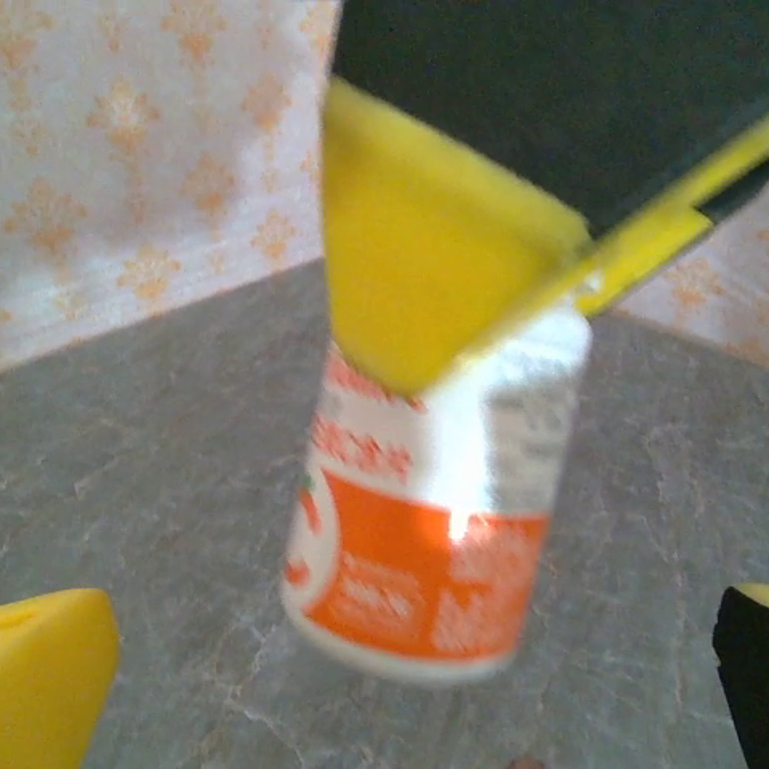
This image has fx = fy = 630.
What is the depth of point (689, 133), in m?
0.060
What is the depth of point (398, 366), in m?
0.087
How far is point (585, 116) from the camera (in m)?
0.062
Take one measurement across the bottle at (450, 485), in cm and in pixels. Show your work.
Actual size ≈ 4.0 cm
Edge pixels: (310, 453), (550, 508)
Size in the image = √((550 − 310)² + (508 − 453)²) = 246 px
